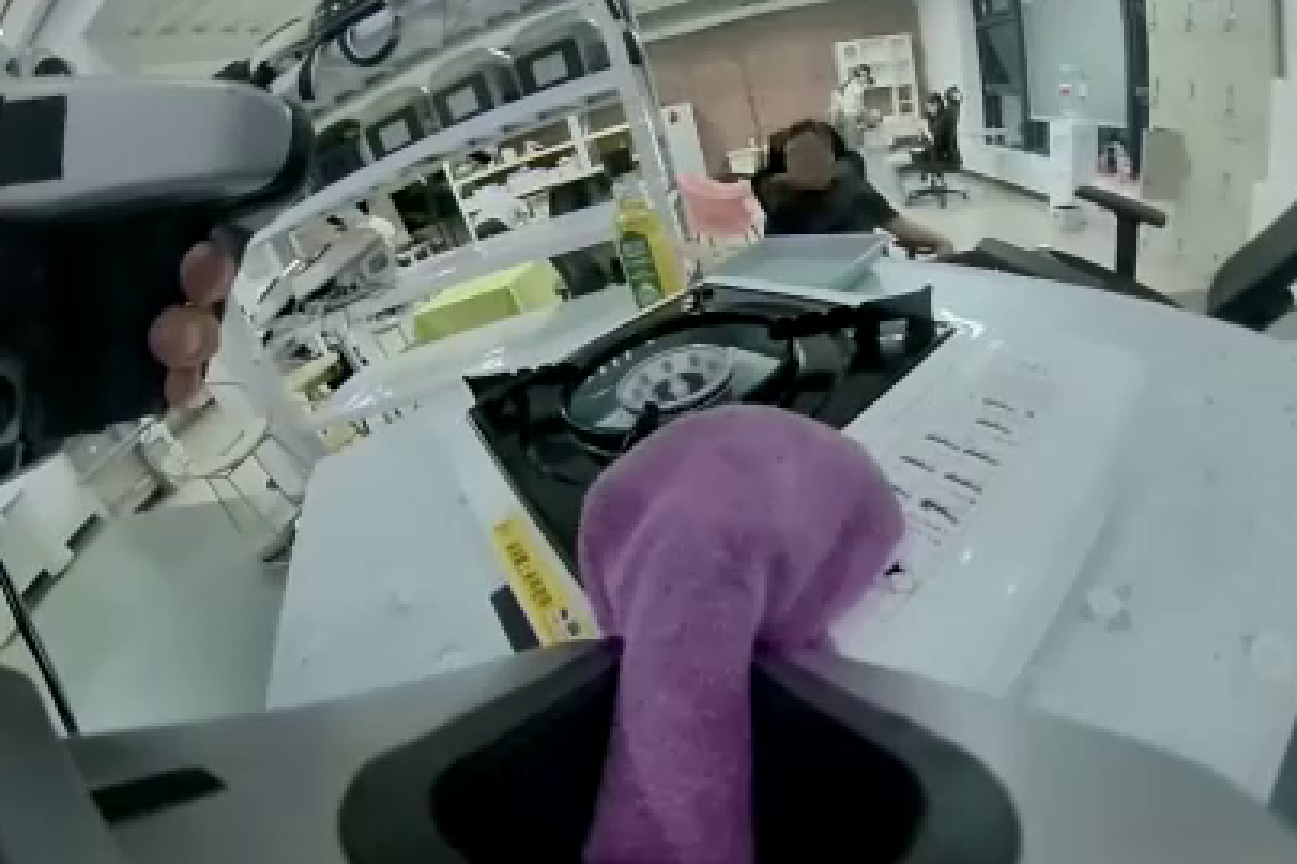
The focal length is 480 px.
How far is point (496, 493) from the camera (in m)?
0.217
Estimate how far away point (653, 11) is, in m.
4.640
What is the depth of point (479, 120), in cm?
123.4
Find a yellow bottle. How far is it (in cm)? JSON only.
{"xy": [650, 258], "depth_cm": 47.7}
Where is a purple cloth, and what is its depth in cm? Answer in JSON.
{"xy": [743, 528], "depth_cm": 9.9}
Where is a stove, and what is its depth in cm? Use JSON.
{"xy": [557, 425], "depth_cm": 25.6}
